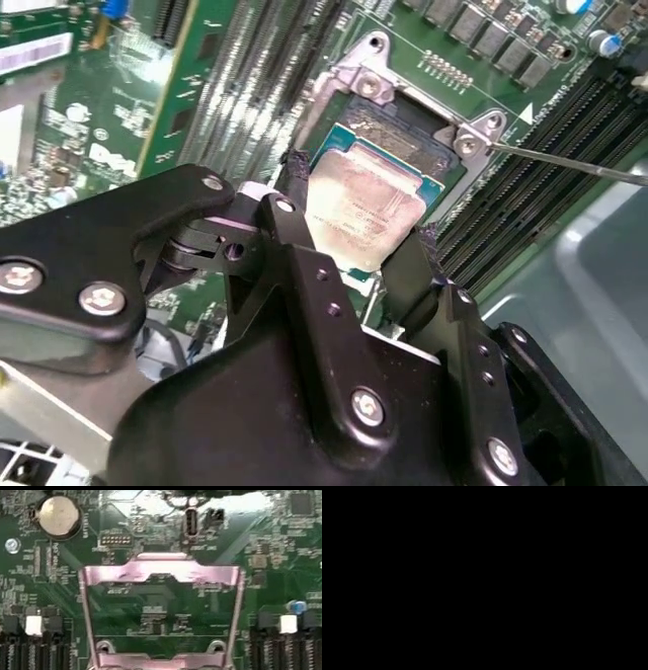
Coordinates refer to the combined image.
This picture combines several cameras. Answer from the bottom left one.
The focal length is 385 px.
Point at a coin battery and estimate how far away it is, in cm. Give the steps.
Pixel: (60, 517)
Edges: (37, 517), (81, 517)
Size in pixels = 81 - 37 = 44 px
Actual size: about 2.2 cm
Distance = focal length * actual size / size in pixels = 385 * 2.2 / 44 = 19.3 cm
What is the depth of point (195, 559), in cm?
19.5
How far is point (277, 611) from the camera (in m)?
0.19
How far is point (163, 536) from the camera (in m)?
0.19
